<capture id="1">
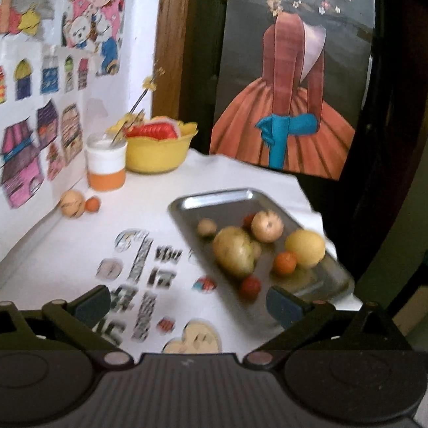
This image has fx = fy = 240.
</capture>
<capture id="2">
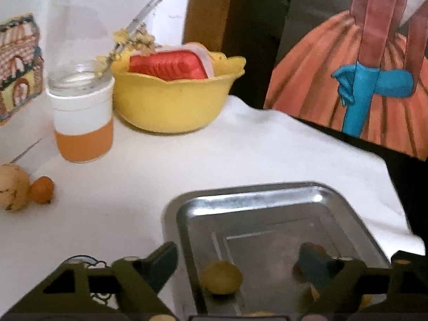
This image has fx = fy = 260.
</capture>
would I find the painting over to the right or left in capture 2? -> left
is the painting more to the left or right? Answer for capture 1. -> right
